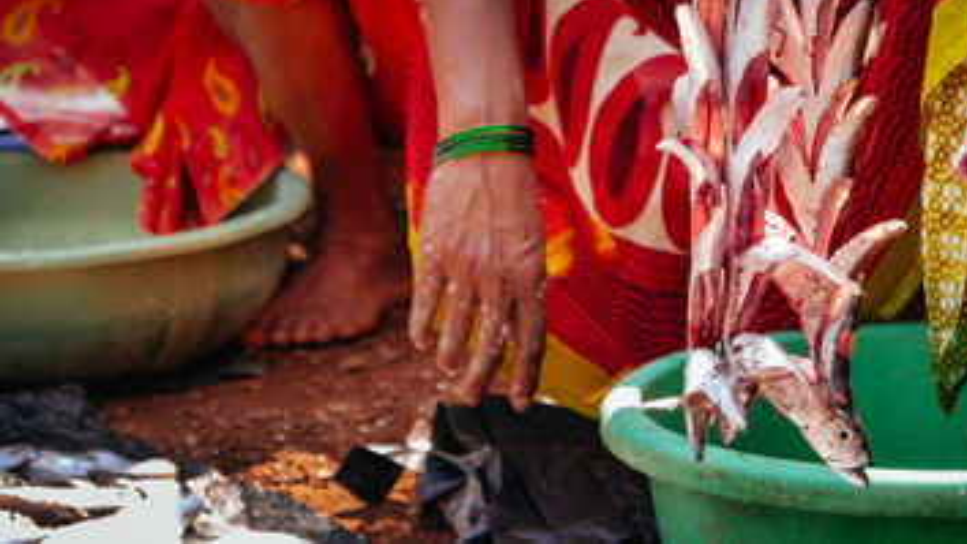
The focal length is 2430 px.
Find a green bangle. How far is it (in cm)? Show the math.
Pixel: (484, 140)
Edges: (432, 151), (531, 135)
Apparent size = √((531 - 432)² + (151 - 135)²) = 100 px
Actual size ≈ 6.3 cm
Depth = focal length · actual size / apparent size = 2430 · 6.3 / 100 = 153.1 cm
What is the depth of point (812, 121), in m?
1.224
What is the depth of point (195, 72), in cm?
220.1
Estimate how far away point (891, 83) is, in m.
1.570
